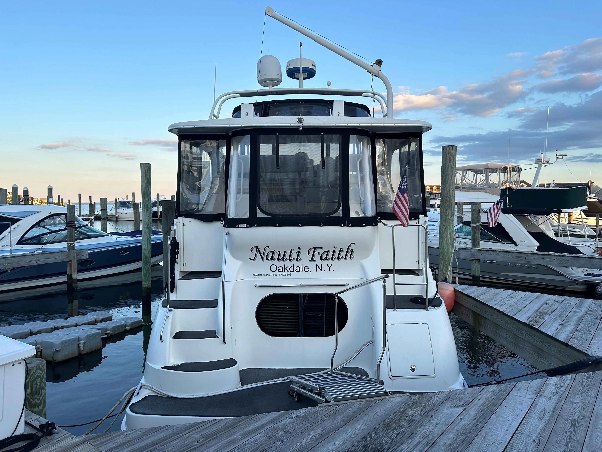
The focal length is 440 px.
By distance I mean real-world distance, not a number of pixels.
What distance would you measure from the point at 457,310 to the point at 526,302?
5.13 feet

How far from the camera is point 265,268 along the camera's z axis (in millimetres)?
5012

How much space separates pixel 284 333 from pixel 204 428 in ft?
6.72

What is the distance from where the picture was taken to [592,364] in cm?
441

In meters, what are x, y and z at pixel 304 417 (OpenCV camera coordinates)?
(0.02, 1.33, 3.04)

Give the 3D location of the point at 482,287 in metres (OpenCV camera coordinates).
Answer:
(3.60, 1.22, 8.70)

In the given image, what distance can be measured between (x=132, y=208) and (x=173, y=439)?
49.3 meters

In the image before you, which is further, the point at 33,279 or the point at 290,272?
the point at 33,279

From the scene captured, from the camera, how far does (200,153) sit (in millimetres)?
5664

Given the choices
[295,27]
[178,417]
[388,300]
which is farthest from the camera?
[295,27]

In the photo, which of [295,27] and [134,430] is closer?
[134,430]

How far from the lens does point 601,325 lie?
5.82m

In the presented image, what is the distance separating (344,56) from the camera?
23.7 ft

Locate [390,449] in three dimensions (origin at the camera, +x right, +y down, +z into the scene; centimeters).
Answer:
(54, 136, 267)

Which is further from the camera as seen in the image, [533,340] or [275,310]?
[533,340]

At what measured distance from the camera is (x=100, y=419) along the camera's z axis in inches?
239

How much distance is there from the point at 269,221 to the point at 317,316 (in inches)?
46.9

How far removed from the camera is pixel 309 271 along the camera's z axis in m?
5.02

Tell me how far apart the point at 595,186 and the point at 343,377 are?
65481mm

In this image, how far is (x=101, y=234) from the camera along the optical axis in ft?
52.9

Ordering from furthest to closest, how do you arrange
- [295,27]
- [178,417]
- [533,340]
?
[295,27] → [533,340] → [178,417]

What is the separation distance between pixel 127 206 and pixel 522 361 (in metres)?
47.2

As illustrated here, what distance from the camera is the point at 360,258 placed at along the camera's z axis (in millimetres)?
5078
